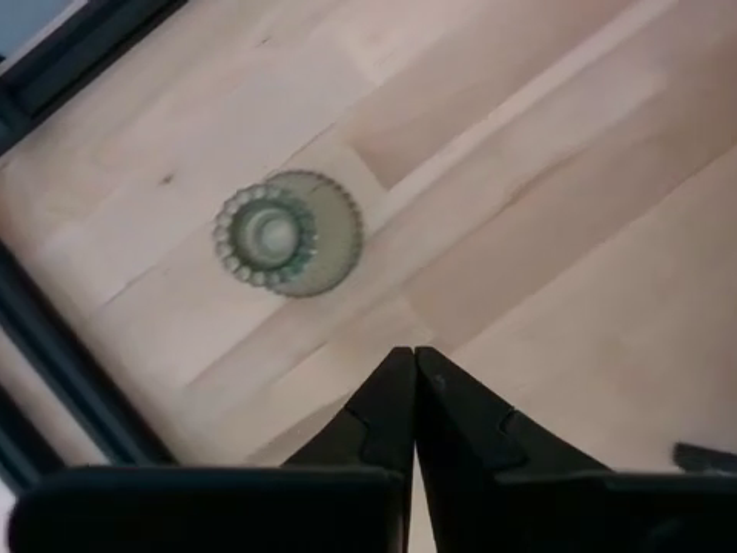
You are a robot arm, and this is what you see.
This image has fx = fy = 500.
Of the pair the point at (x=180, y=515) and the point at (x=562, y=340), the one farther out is the point at (x=562, y=340).
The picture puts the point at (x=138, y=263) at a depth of 27.9 cm.
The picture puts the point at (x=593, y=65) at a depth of 26.7 cm.
